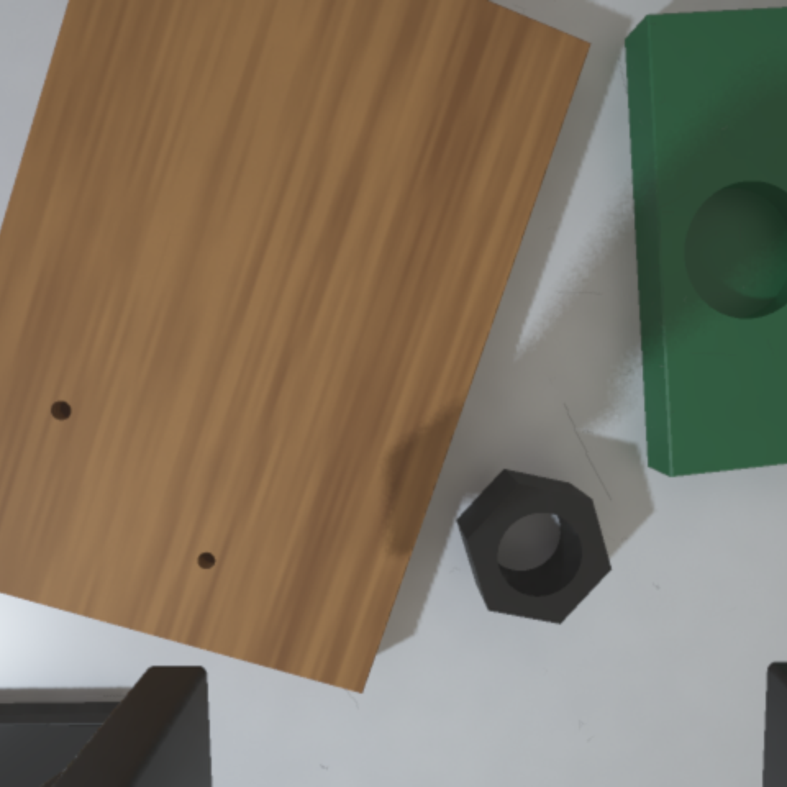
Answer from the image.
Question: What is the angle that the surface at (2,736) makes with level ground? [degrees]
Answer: 0

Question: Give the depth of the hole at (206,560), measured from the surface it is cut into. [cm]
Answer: 0.5

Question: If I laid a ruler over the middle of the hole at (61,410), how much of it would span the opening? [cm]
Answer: 0.4

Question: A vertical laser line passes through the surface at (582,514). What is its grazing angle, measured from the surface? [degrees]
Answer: 90

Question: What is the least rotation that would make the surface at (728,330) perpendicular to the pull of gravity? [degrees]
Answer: 0

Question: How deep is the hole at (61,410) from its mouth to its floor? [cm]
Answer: 0.5

